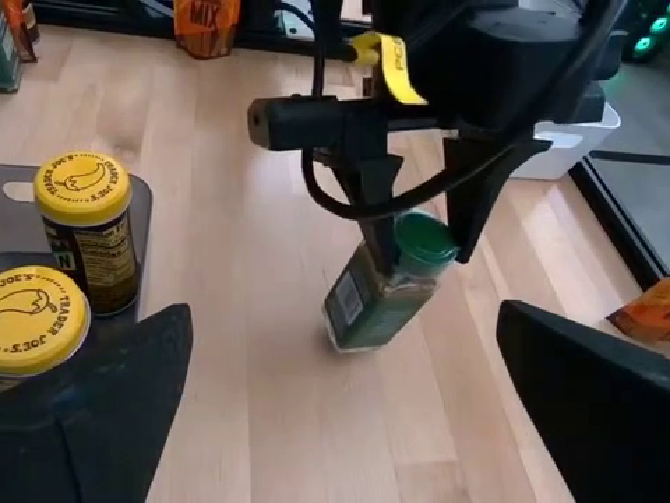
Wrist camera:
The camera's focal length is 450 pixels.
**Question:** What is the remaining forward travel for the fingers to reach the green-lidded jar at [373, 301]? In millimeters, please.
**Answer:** around 144 mm

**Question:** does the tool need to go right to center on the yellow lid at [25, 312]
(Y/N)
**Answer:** N

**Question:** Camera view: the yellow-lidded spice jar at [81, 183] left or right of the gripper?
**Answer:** left

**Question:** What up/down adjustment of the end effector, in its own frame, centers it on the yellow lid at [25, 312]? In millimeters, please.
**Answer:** 37 mm down

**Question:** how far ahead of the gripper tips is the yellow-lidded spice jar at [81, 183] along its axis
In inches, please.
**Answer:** around 5.5 in

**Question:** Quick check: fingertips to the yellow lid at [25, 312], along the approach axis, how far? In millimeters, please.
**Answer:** around 74 mm

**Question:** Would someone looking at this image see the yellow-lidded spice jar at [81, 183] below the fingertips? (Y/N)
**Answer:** N

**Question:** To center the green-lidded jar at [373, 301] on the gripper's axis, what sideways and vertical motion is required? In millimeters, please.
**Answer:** 35 mm to the right, 67 mm down

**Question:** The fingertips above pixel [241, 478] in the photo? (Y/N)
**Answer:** Y

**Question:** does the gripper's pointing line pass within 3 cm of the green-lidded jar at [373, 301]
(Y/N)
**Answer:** N

